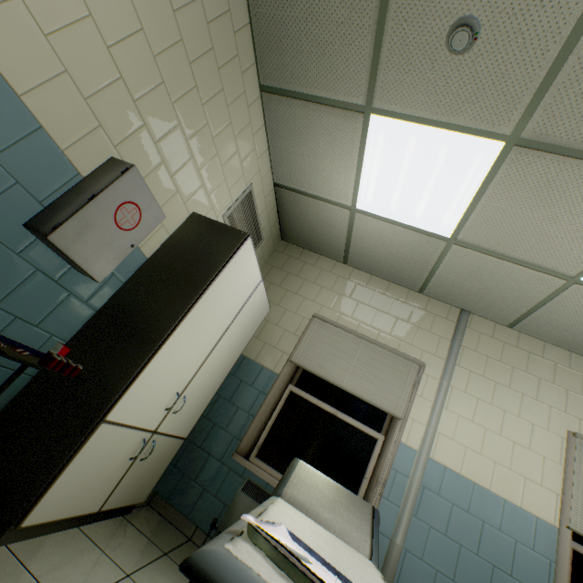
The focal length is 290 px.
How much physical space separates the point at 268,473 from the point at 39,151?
301cm

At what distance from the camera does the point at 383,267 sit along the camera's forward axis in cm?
357

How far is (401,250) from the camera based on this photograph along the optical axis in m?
3.21

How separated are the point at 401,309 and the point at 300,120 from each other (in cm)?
235

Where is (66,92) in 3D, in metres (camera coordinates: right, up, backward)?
(-1.06, 0.94, -1.38)

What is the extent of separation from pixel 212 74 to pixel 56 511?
112 inches

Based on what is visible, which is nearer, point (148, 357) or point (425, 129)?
point (148, 357)

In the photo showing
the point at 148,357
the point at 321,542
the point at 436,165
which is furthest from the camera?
the point at 436,165

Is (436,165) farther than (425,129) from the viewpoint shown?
Yes

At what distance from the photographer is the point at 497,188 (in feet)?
7.22

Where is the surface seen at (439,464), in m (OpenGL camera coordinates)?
(1.37, -1.60, -2.71)

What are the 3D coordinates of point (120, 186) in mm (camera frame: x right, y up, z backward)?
(-927, 571, -1582)

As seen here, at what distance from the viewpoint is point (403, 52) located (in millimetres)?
1848

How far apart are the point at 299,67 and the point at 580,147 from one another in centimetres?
195

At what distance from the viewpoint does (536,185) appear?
2061mm

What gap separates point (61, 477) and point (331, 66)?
3.03 m

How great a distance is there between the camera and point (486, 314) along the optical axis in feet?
10.9

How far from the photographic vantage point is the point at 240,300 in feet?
8.21

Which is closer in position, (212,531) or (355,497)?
(355,497)

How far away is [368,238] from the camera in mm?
3307

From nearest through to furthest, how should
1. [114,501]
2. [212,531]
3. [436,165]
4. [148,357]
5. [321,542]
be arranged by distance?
[321,542]
[148,357]
[114,501]
[436,165]
[212,531]

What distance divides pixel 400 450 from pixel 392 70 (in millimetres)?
3133

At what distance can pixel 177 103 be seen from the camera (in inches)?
75.0
